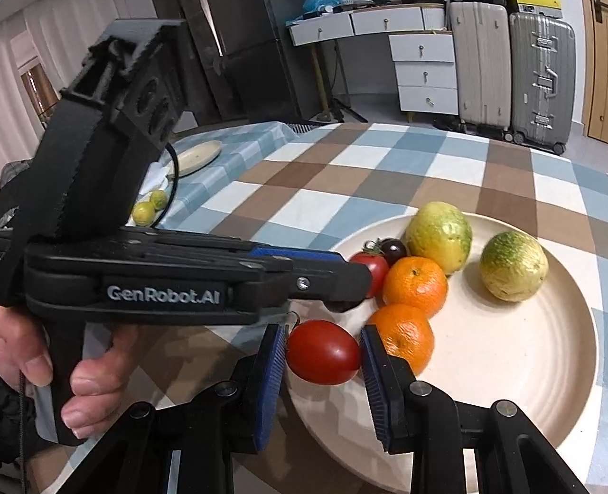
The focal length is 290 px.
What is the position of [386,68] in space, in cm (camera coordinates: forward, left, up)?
(178.1, -57.8, 132.0)

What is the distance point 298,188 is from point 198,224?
0.134 metres

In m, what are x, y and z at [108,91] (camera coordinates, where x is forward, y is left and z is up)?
(0.073, 0.067, 0.054)

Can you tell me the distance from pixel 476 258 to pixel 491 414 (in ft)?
0.533

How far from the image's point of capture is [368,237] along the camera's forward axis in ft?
0.722

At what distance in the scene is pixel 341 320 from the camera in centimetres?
19.3

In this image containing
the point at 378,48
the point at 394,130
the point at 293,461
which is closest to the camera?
the point at 293,461

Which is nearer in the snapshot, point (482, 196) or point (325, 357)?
point (325, 357)

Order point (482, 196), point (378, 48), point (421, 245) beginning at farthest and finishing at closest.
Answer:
point (378, 48), point (482, 196), point (421, 245)

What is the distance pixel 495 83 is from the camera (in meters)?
1.074

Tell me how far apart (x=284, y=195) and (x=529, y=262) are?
0.274m

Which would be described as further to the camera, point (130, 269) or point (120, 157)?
point (120, 157)

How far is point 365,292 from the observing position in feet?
0.475

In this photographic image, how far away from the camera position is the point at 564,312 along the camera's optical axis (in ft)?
0.433

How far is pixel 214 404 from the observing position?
70mm

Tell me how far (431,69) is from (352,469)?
1699 mm

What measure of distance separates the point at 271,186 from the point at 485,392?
0.330 meters

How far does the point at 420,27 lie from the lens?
111.9 centimetres

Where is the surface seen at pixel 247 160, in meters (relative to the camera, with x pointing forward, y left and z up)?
(0.795, 0.160, 0.247)

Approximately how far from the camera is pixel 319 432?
122mm

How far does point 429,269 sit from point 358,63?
7.303 ft

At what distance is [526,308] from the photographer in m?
0.154

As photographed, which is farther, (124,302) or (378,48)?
(378,48)
